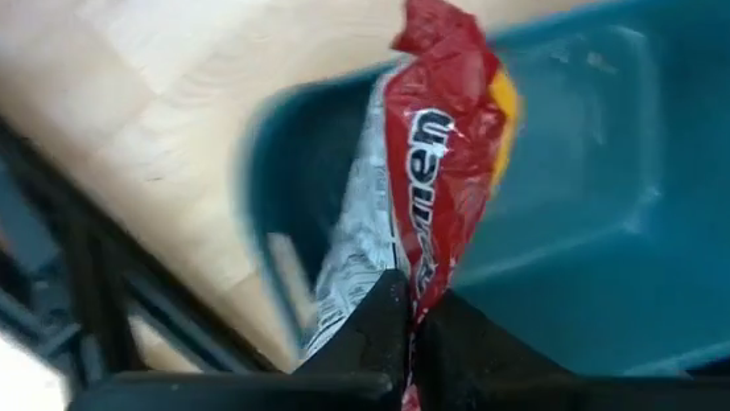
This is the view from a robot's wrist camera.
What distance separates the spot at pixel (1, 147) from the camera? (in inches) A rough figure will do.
~7 inches.
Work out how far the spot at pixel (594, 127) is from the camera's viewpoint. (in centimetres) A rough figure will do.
~22 centimetres.
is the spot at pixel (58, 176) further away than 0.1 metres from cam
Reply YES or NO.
YES.
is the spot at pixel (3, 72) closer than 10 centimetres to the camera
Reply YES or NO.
NO.
